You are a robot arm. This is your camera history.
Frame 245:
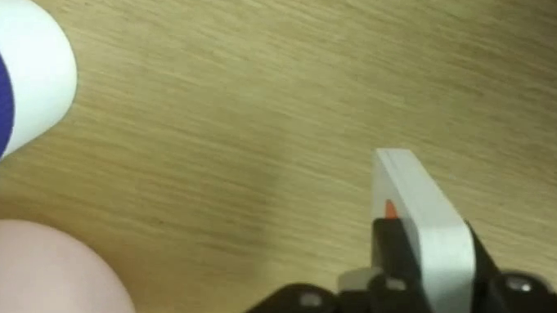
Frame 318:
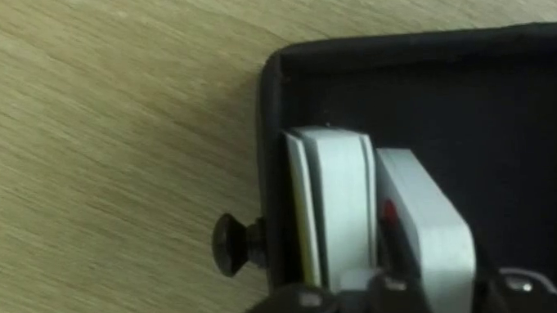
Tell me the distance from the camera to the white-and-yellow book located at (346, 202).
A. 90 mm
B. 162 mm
B

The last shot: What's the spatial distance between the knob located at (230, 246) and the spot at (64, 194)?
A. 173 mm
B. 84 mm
B

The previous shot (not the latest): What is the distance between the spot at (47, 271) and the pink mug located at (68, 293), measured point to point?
13 mm.

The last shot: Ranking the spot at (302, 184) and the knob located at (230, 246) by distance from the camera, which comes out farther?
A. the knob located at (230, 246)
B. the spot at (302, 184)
A

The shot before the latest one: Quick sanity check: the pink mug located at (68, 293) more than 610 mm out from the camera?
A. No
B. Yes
A

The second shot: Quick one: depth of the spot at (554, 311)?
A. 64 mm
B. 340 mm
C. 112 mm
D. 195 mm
C

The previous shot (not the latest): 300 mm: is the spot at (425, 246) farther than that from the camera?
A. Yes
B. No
B

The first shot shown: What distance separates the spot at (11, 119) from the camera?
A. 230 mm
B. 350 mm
A

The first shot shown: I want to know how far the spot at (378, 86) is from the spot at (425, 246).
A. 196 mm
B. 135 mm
B

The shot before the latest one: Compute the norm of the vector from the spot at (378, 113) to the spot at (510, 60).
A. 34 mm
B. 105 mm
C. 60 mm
C

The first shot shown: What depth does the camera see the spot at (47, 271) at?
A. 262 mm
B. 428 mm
A

